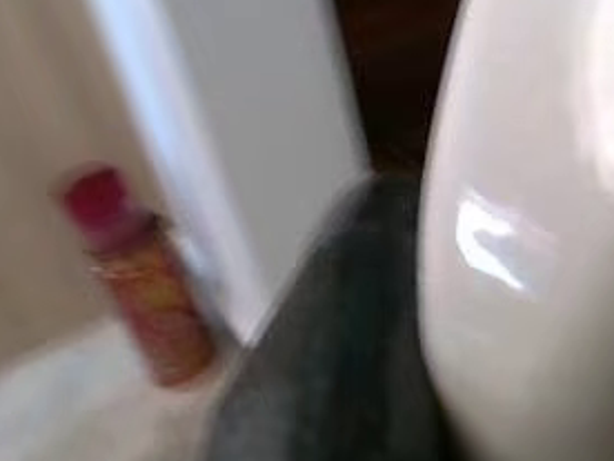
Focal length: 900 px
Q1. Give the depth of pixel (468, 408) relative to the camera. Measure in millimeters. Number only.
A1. 65

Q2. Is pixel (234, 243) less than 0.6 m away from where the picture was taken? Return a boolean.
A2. False

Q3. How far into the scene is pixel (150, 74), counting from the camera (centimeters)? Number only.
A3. 96.3

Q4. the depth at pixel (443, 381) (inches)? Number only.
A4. 2.6

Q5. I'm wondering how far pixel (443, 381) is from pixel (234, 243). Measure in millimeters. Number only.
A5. 890

